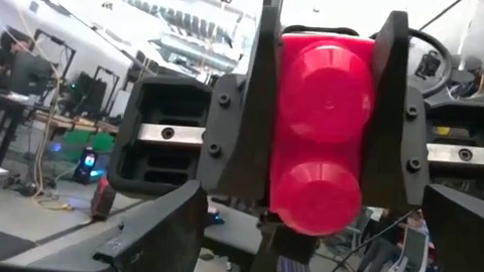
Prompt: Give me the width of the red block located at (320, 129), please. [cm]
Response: I'd estimate 2.9 cm.

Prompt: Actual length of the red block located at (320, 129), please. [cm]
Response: Looks like 6.2 cm.

